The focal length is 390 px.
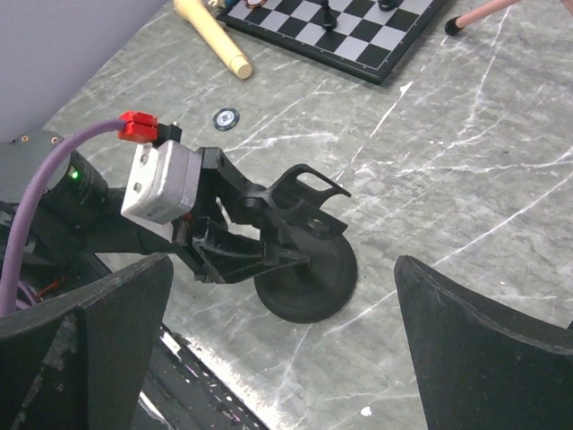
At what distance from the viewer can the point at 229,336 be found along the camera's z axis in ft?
1.410

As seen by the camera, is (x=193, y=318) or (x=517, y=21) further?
(x=517, y=21)

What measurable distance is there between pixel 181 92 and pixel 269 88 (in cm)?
15.0

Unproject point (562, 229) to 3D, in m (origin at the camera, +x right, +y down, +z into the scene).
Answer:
(0.278, 0.015, 0.381)

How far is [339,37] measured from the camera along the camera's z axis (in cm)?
54.3

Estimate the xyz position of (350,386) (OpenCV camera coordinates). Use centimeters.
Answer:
(6.2, 16.7, 37.6)

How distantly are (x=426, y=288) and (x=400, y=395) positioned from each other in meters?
0.297

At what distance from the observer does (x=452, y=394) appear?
0.308 feet

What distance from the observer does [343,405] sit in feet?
1.216

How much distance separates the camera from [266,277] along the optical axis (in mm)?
431

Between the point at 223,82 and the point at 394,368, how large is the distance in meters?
0.463

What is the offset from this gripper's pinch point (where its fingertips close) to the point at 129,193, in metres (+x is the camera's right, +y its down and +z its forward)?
(-0.096, -0.031, 0.095)

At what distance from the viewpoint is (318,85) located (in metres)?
0.544

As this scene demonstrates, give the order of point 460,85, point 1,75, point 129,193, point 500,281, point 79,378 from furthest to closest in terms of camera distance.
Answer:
point 1,75 > point 460,85 > point 500,281 > point 129,193 > point 79,378

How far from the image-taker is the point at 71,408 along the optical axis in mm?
86

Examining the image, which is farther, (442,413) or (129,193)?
(129,193)

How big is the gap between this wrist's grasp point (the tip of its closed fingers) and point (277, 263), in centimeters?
18.3

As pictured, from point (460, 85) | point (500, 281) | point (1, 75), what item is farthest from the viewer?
point (1, 75)

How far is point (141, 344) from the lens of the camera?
4.87 inches

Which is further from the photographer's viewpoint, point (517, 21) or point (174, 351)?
point (517, 21)

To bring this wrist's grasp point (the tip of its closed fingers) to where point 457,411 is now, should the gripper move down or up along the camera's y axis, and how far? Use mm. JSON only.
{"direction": "down", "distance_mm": 29}

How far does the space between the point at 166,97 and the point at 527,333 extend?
0.633 metres

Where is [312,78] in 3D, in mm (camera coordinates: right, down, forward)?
(37, -195, 553)

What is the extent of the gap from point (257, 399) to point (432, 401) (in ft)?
1.067

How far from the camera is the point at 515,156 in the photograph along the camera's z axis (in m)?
0.426

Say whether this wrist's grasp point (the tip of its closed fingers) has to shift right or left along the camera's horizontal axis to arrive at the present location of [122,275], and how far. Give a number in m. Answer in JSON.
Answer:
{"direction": "left", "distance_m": 0.046}

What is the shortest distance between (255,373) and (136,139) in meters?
0.272
